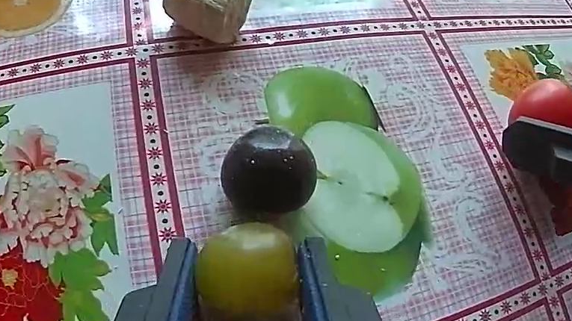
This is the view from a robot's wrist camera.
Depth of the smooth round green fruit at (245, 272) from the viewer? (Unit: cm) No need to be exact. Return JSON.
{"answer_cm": 11}
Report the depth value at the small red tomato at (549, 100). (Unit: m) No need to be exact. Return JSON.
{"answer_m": 0.14}
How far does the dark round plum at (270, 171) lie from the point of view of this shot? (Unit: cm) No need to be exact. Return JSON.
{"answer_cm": 13}
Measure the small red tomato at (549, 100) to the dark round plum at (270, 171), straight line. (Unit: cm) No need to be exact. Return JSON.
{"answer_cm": 11}
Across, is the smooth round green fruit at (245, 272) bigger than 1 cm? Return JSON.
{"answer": true}
